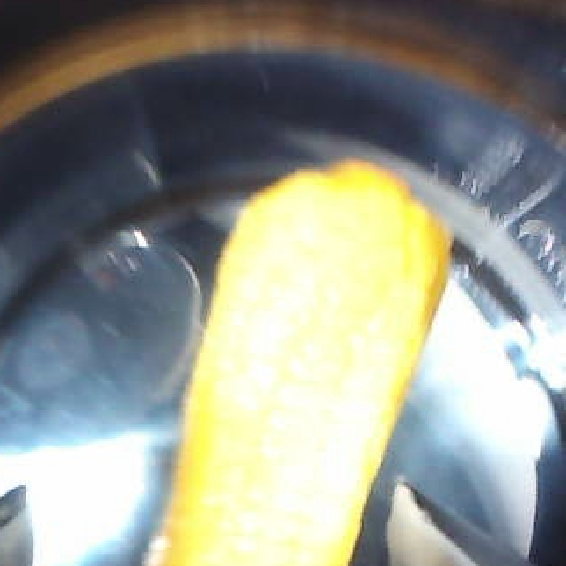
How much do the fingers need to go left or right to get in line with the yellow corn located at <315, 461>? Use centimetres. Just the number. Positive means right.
1.6
